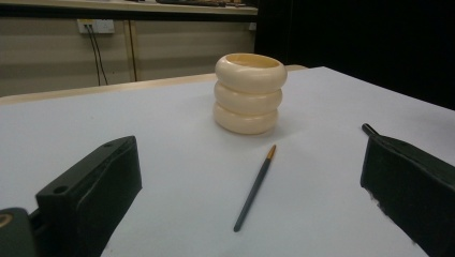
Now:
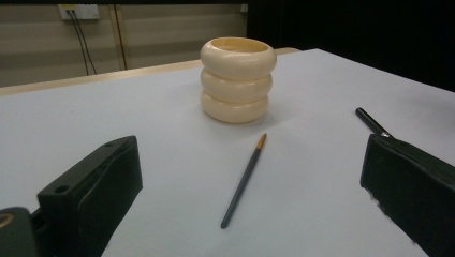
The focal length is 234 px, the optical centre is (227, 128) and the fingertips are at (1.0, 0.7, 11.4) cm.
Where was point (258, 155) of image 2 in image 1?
[269, 165]
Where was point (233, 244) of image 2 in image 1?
[245, 247]
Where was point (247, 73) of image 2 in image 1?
[259, 87]
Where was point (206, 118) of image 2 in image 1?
[218, 128]
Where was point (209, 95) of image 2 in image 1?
[222, 107]
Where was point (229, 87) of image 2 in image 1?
[241, 99]
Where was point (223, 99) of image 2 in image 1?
[235, 110]
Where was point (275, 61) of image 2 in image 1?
[285, 77]
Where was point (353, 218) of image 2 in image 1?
[358, 224]
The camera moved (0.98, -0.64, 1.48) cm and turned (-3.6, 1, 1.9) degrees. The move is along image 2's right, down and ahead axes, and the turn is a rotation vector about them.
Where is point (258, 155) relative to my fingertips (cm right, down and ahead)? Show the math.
Same point in image 1: (269, 165)
Lens distortion: small
Without the rotation = (269, 165) rotated by (3.6, -1, -1.9) degrees = (265, 149)
Shift in x = 265 - 258 = 7 px, too small to triangulate
Estimated depth: about 27.5 cm
Right of the camera = (x - centre x) * depth / focal length = (258 - 227) * 27.5 / 234 = 3.6 cm
Down from the camera = (y - centre y) * depth / focal length = (155 - 128) * 27.5 / 234 = 3.2 cm
Offset = (right, down, depth) - fingertips = (3.6, 3.2, 27.5) - (1.0, 0.7, 11.4) = (2.6, 2.5, 16.1) cm
Between the fingers? no
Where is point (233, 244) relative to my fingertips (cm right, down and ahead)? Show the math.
Same point in image 1: (245, 247)
Lens distortion: small
Without the rotation = (245, 247) rotated by (3.6, -1, -1.9) degrees = (244, 228)
Shift in y = 228 - 244 = -16 px
Pixels from centre = 228 - 128 = 100 px
Depth = (focal length * move down - pixels from centre * move ahead) / shift = (234 * (-0.64) - 100 * 1.48) / (-16) = (-149.76 - 148) / (-16) = -297.76 / (-16) = 18.6 cm
Right of the camera = (x - centre x) * depth / focal length = (233 - 227) * 18.6 / 234 = 0.5 cm
Down from the camera = (y - centre y) * depth / focal length = (244 - 128) * 18.6 / 234 = 9.2 cm
Offset = (right, down, depth) - fingertips = (0.5, 9.2, 18.6) - (1.0, 0.7, 11.4) = (-0.5, 8.5, 7.2) cm
Between the fingers? no
